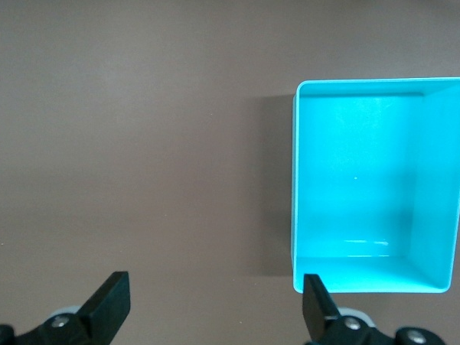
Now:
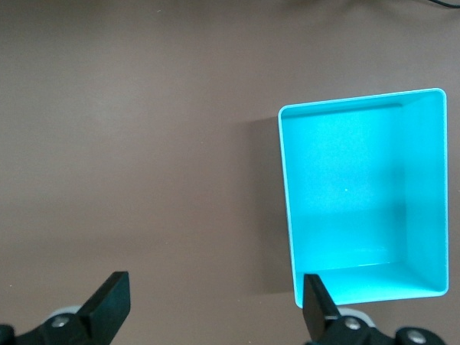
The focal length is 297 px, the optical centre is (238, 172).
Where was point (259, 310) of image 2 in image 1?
[254, 291]
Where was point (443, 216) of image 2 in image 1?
[455, 213]
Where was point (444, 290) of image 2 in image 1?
[445, 287]
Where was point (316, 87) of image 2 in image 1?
[337, 68]
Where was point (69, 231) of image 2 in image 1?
[67, 195]
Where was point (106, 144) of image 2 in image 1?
[112, 108]
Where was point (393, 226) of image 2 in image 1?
[399, 220]
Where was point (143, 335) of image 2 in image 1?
[135, 306]
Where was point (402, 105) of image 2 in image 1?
[424, 94]
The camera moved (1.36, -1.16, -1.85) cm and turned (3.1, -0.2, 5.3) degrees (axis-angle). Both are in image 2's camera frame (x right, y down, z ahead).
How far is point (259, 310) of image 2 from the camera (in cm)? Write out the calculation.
Match in image 1: (254, 291)
Lens distortion: small
Without the rotation = (254, 291) rotated by (-3.1, 0.2, -5.3) degrees = (267, 308)
Shift in x = 267 - 259 = 8 px, too small to triangulate
Estimated depth: about 58.2 cm
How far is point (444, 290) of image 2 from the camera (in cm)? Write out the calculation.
Match in image 1: (445, 287)
Lens distortion: small
Without the rotation = (445, 287) rotated by (-3.1, 0.2, -5.3) degrees = (462, 286)
Shift in x = 462 - 444 = 18 px
Pixels from centre = 462 - 238 = 224 px
Depth = (focal length * move right - pixels from centre * move ahead) / shift = (297 * 1.36 - 224 * (-1.85)) / 18 = (403.92 - (-414.4)) / 18 = 818.32 / 18 = 45.5 cm
